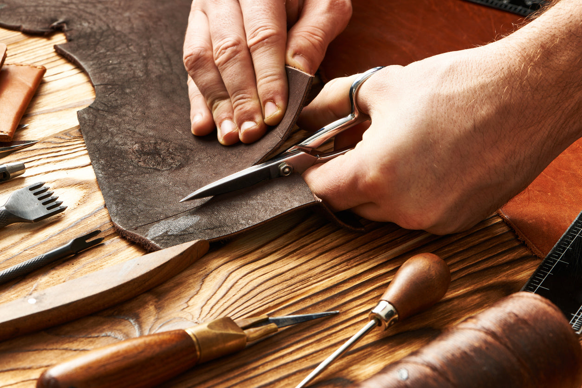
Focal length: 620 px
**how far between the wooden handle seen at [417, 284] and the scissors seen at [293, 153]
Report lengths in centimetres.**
I get 13.9 cm.

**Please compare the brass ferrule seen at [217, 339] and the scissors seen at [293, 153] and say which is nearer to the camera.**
The brass ferrule is nearer the lens.

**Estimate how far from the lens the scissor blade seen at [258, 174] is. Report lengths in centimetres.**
Depth: 44.2 cm.

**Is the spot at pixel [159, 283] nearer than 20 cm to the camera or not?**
No

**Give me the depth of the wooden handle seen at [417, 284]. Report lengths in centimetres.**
Roughly 37.0 cm from the viewpoint.

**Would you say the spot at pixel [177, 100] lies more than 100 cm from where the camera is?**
No

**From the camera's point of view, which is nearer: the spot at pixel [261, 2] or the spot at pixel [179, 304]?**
Going with the spot at pixel [179, 304].

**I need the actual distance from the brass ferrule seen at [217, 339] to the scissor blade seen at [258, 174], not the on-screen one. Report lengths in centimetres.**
I'd say 13.3 cm.

